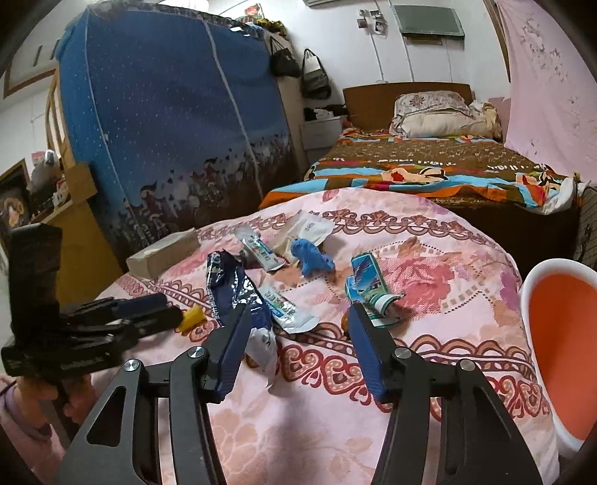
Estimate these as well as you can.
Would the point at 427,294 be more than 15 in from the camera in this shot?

no

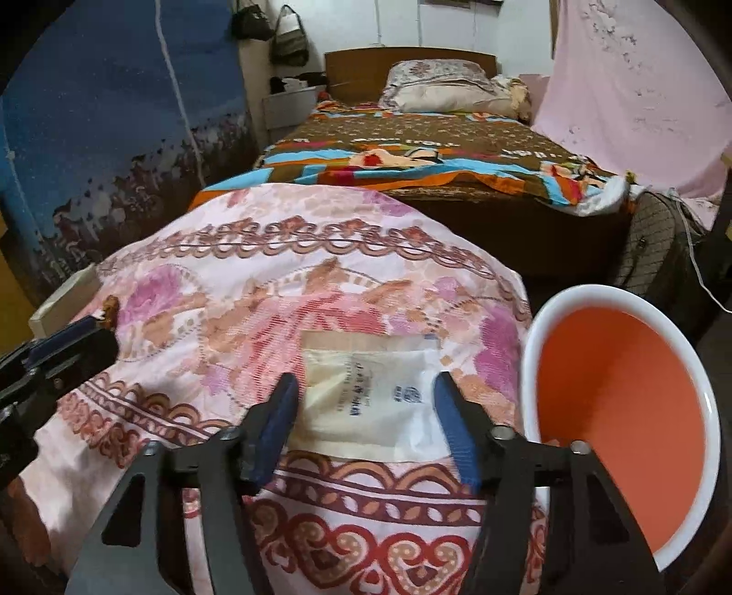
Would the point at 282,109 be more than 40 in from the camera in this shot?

yes

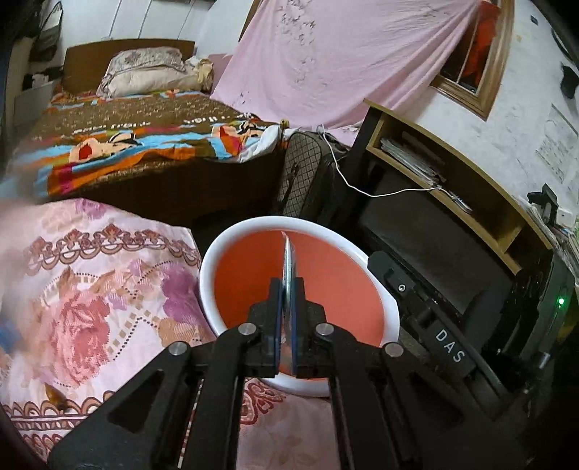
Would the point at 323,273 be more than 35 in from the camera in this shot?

no

